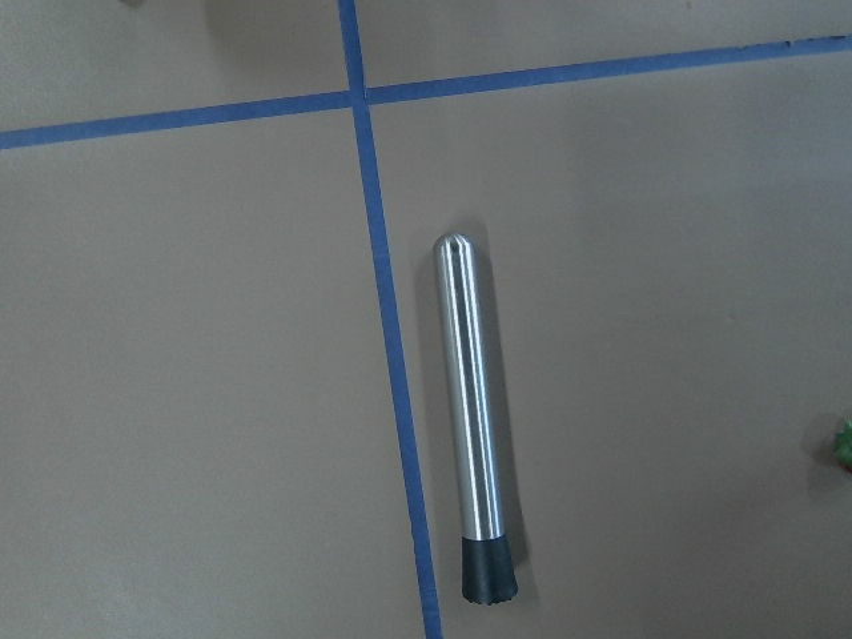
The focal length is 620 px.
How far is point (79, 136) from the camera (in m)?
0.353
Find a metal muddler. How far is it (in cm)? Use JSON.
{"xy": [489, 582], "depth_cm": 35.1}
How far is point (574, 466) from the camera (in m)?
0.373
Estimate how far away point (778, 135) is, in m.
0.377
